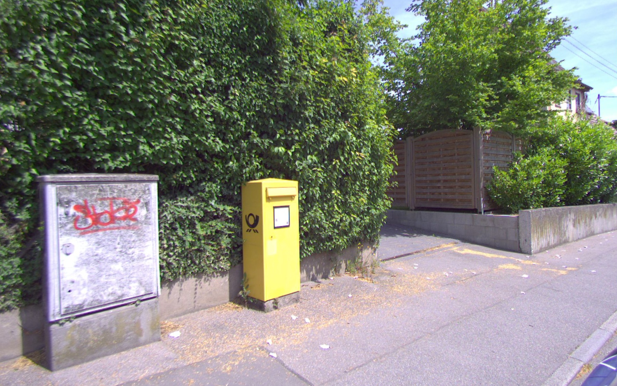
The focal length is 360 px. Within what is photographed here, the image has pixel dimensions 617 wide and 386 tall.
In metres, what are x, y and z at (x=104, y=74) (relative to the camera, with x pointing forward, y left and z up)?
(2.92, 1.62, 0.91)

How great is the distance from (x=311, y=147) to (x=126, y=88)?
2137 millimetres

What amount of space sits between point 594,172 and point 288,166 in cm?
961

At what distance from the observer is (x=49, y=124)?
2777 mm

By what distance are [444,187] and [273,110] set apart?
645 cm

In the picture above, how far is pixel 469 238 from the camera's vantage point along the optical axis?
28.0 feet

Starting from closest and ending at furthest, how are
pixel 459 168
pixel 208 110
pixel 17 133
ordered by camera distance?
pixel 17 133, pixel 208 110, pixel 459 168

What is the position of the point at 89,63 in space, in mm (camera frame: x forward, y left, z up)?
(2832, 1684, 960)

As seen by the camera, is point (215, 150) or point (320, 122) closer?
point (215, 150)

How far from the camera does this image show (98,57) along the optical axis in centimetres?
288

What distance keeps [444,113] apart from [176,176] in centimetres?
710

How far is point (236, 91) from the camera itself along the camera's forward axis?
12.3ft

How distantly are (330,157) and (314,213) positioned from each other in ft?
2.59

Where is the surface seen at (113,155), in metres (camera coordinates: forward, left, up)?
(3.09, 1.63, 0.31)

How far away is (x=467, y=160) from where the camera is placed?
28.3ft

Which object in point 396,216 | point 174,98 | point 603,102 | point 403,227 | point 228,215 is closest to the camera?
point 174,98

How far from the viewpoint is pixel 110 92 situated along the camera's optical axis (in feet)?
9.60

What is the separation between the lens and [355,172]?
5.06 meters

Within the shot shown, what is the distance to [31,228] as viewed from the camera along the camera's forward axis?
2.77 m

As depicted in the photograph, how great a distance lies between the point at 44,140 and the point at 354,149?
3547mm

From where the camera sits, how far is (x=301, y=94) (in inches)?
171

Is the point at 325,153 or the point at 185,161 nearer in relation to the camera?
the point at 185,161

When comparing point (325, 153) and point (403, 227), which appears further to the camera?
point (403, 227)
